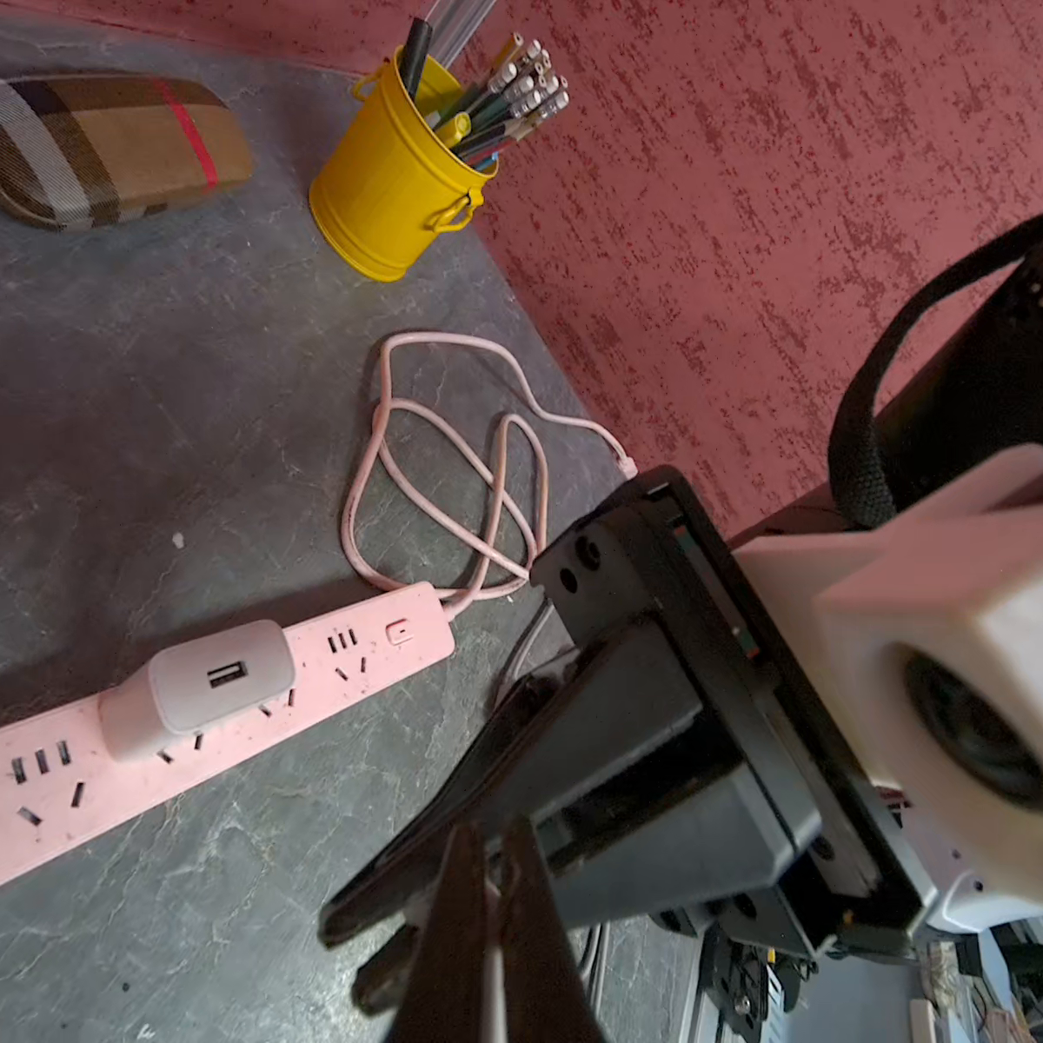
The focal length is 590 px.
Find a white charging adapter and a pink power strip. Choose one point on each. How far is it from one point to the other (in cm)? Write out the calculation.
White charging adapter: at (228, 671), depth ≈ 19.6 cm
Pink power strip: at (24, 791), depth ≈ 19.3 cm
Gap across the image ≈ 7.5 cm
Depth gap = 19.6 − 19.3 = 0.3 cm
Total distance = √(gap across the image² + depth gap²) = √(7.5² + 0.3²) = 7.5 cm
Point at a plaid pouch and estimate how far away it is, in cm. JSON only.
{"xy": [88, 149], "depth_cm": 29.1}
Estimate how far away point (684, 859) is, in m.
0.108
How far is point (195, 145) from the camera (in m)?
0.341
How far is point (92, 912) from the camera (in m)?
0.214
